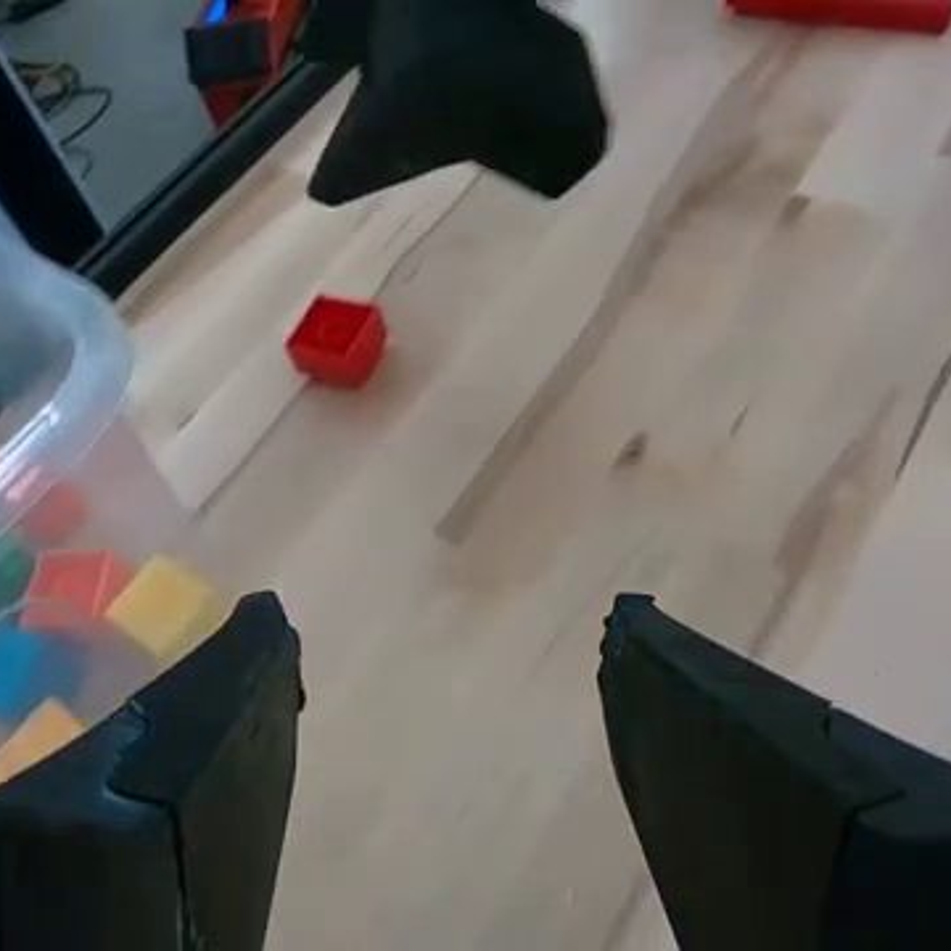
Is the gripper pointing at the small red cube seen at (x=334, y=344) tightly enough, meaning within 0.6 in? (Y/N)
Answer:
N
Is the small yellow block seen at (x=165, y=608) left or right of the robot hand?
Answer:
left
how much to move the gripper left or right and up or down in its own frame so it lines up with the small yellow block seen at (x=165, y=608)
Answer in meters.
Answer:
left: 0.084 m / down: 0.088 m
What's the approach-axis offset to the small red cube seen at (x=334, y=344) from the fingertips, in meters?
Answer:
0.272 m
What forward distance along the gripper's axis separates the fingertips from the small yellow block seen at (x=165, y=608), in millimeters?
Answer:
170 mm
